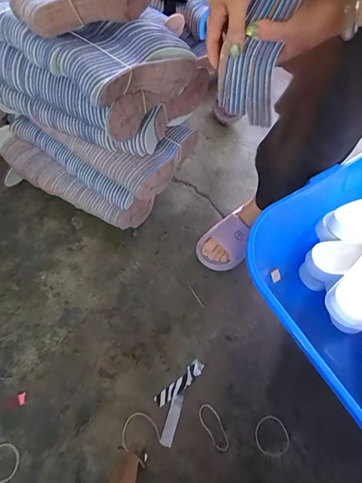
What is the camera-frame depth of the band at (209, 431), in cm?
76.6
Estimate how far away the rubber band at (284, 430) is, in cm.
75.7
